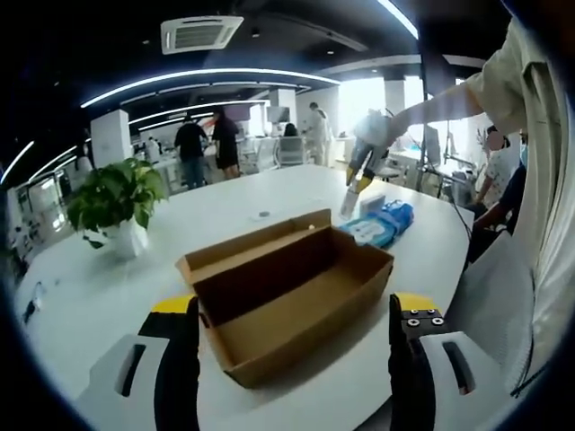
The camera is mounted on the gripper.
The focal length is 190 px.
Is the spot at (243, 199) nearer to the point the photo was taken from than the brown cardboard shoe box near (287, 296)?

No.

Work out which of the spot at (195, 93) and the spot at (373, 295) is closer to the camera. Tell me briefly.

It looks like the spot at (373, 295) is nearer.

How far is the spot at (426, 224) from me, looking through this camera in cm? Tell me briefly.

52.9 cm or so.

Depth-wise, which is further back, the spot at (386, 85) or the spot at (287, 86)? Tell me briefly.

That's the spot at (287, 86).

